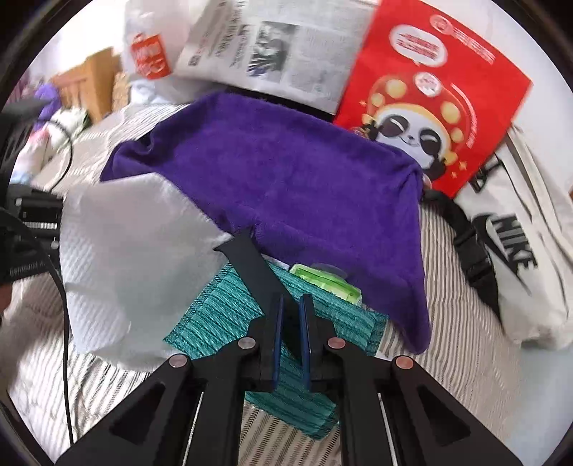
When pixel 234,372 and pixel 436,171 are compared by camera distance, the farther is pixel 436,171.
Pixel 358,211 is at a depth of 23.4 centimeters.
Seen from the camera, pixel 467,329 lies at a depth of 18.5 centimeters.
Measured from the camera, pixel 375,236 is 21.9 centimeters away.
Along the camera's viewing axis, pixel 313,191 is 23.8 centimeters out.
